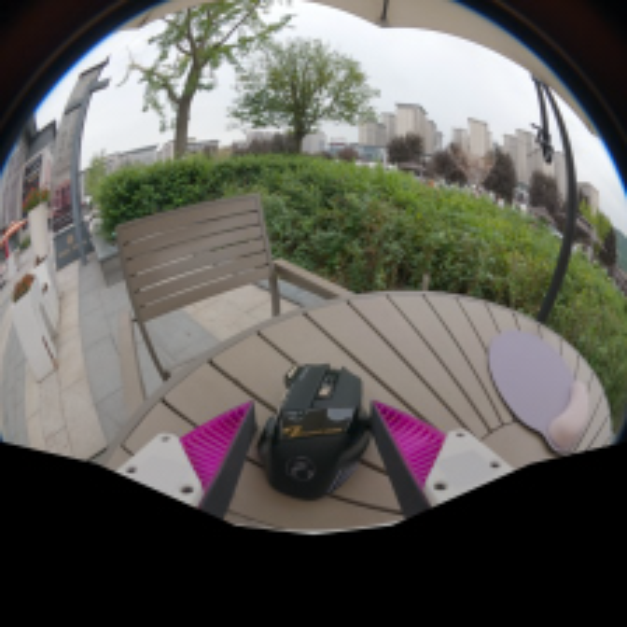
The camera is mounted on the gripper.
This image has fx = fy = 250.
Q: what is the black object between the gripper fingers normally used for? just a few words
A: controlling a computer cursor
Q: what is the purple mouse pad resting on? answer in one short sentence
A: the purple mouse pad is on the slatted table.
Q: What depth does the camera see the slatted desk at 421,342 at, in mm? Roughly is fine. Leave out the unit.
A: 298
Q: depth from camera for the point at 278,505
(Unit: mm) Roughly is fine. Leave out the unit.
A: 136
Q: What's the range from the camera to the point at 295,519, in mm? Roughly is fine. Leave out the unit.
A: 126
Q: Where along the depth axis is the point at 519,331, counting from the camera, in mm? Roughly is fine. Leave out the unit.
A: 320
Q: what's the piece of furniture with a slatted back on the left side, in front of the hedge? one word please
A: chair
